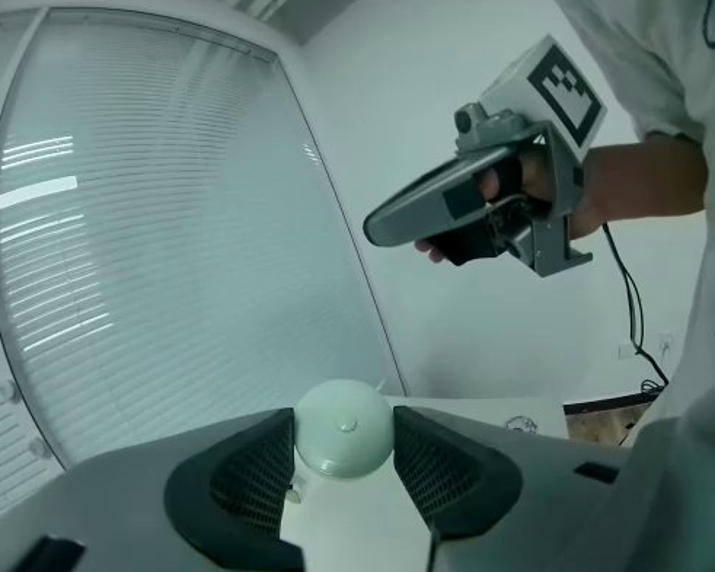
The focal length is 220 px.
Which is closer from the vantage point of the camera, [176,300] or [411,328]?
[176,300]

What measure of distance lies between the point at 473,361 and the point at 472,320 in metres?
0.19

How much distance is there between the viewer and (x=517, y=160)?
0.10 m

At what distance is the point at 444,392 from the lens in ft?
3.15

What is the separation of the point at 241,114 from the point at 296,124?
0.984ft

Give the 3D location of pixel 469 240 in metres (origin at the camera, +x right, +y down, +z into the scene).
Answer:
(0.085, -0.035, 0.157)

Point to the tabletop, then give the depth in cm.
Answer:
(522, 424), 33.5 cm

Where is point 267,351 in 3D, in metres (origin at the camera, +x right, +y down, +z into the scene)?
(-0.251, 0.181, 0.562)

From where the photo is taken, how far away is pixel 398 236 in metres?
0.14

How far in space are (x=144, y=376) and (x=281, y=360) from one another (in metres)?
0.35

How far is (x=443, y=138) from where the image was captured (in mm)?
742

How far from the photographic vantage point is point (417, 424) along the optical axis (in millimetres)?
71

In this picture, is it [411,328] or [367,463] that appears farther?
[411,328]

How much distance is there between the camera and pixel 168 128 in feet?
1.39

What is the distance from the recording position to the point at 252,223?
0.61m

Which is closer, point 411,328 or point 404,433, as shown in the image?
point 404,433

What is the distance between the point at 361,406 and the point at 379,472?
0.40 metres

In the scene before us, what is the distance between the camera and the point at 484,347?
839 mm
